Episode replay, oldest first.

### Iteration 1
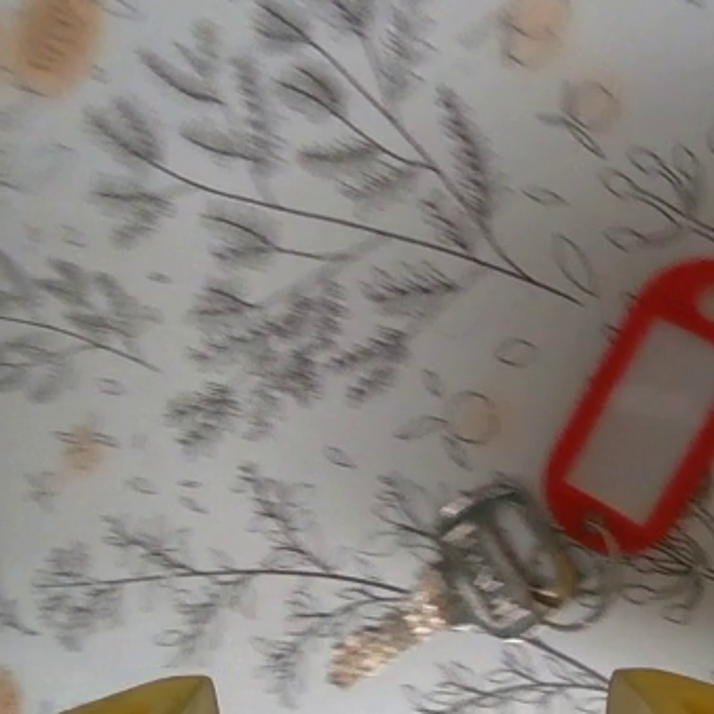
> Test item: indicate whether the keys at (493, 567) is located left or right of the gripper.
Right
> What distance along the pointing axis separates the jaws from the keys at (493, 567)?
About 4.6 cm

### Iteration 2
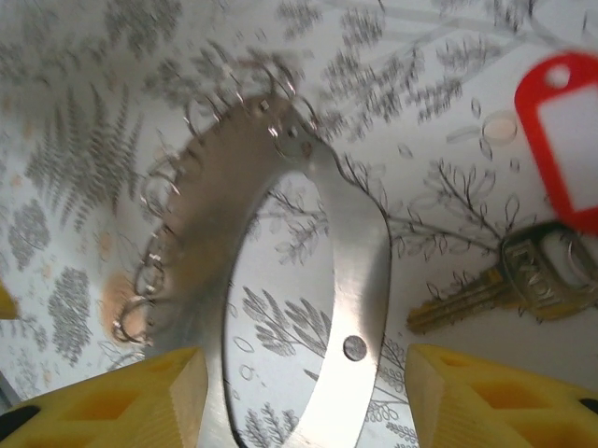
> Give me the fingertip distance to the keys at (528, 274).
About 6.5 cm

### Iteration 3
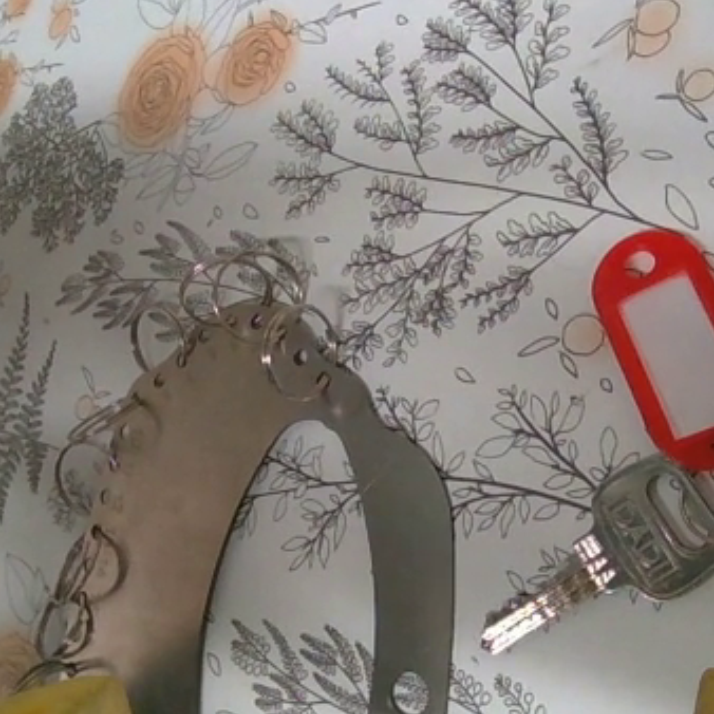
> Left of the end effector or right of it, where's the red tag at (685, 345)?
Right

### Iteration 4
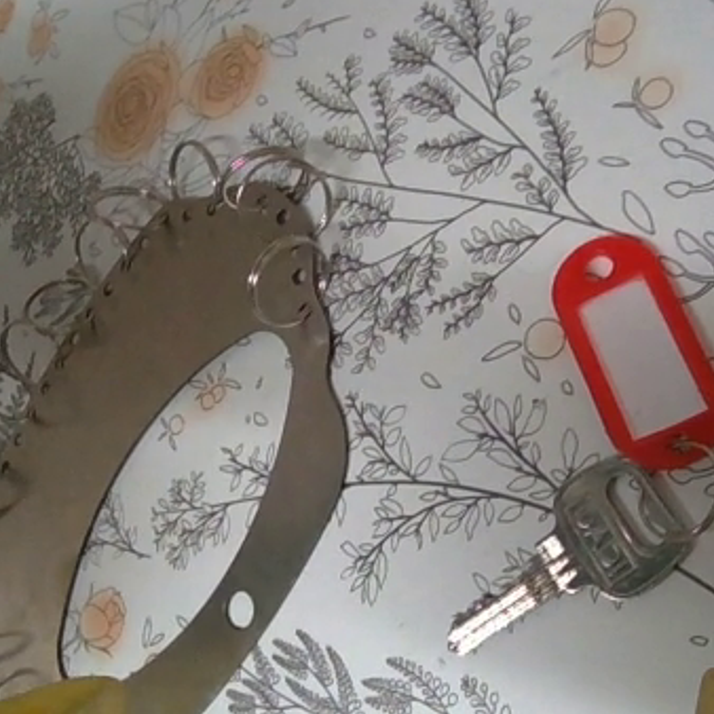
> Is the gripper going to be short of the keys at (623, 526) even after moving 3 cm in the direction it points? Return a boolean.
True
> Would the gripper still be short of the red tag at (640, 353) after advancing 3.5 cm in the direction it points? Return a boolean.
True
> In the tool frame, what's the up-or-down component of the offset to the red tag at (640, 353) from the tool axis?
1.3 cm up

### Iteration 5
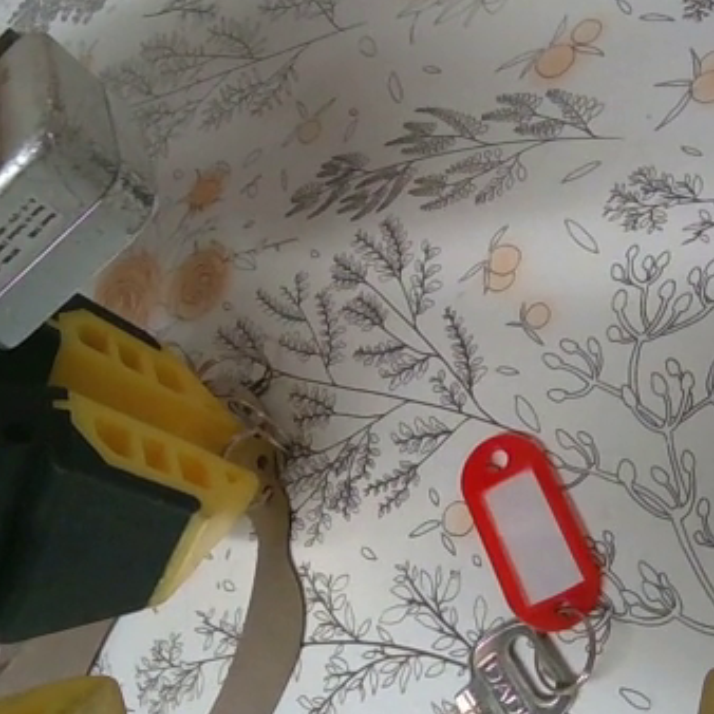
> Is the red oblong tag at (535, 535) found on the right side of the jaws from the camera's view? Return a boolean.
True

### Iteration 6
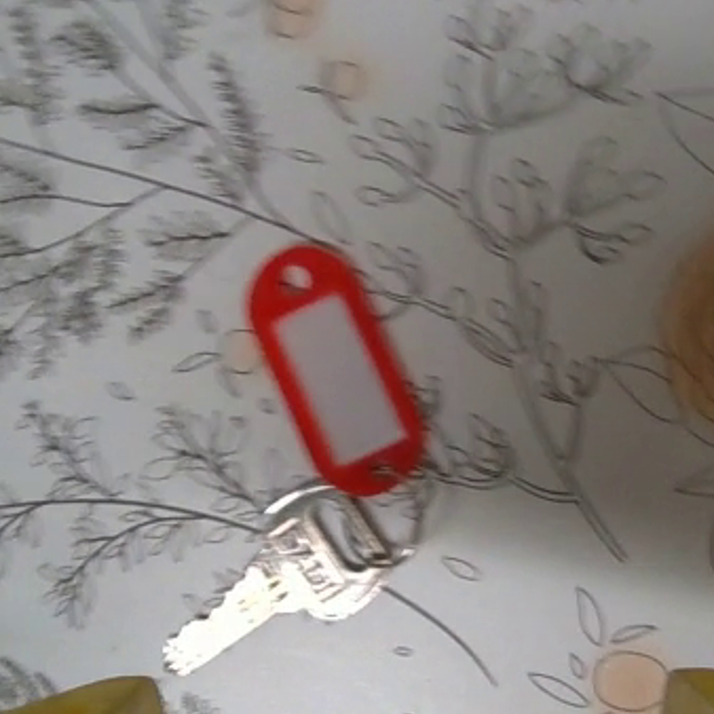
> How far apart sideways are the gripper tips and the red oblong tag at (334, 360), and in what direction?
1.3 cm left
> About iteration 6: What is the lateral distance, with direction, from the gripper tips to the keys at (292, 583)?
2.2 cm left
